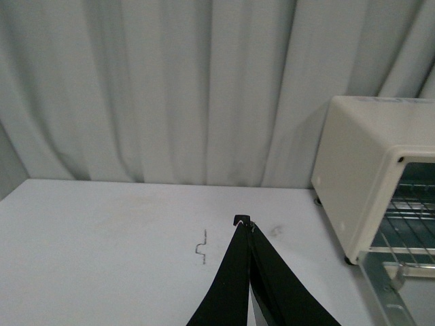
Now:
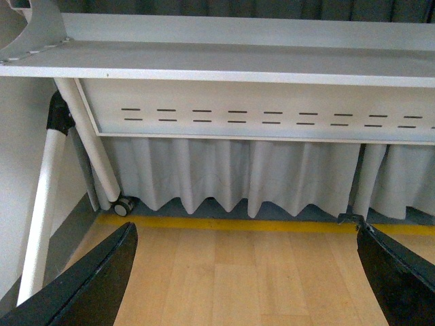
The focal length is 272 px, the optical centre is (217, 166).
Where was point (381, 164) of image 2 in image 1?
hidden
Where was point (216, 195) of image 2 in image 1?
hidden
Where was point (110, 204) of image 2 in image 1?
hidden
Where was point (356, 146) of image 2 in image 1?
hidden
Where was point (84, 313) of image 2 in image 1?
on the gripper
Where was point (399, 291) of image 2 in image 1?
on the gripper
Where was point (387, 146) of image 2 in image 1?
hidden
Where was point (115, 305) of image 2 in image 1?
on the gripper
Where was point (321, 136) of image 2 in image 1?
hidden
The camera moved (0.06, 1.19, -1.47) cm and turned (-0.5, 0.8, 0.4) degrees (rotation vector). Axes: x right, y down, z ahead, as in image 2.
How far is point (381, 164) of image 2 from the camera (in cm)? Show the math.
Same point in image 1: hidden, so can't triangulate
Depth by eye ~ 81.4 cm
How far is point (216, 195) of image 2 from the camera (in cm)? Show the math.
Same point in image 1: hidden, so can't triangulate
Depth by eye ~ 89.9 cm
